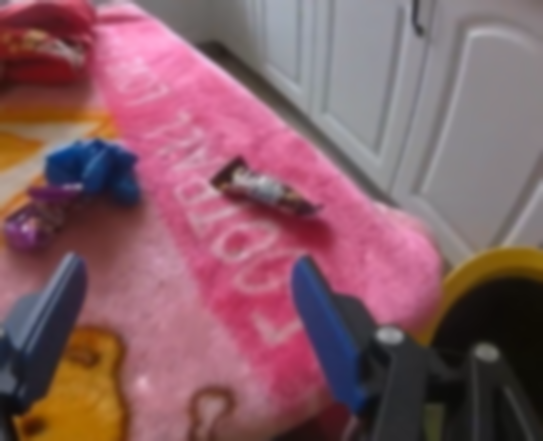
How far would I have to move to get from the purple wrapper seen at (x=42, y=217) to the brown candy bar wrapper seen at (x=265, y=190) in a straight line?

about 0.164 m

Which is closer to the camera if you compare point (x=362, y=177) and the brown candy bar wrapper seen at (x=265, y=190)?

the brown candy bar wrapper seen at (x=265, y=190)

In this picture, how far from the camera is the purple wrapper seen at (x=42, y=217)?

about 0.225 m

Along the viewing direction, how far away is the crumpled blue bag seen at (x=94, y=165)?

about 0.229 m

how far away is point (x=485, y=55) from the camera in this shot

about 0.518 m

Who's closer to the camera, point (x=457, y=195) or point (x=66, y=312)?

point (x=66, y=312)

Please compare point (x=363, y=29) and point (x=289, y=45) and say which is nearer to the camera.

point (x=363, y=29)

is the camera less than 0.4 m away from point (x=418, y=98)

no

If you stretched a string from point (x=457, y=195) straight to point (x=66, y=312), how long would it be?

about 0.777 m

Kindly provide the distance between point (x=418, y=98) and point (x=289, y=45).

about 0.558 m

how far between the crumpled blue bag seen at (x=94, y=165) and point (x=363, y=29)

about 0.770 m

